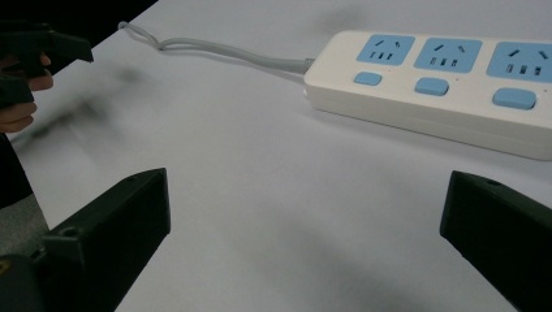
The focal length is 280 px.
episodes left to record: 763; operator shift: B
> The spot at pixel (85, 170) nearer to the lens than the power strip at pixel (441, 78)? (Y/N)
N
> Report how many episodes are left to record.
There are 763 episodes left to record.
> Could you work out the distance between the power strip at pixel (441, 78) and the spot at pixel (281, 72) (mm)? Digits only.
148
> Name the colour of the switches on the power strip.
Light blue
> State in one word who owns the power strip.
Unknown
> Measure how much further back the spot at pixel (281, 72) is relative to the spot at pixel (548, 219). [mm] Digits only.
219
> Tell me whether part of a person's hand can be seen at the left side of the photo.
Yes, some fingers can be seen at the left edge.
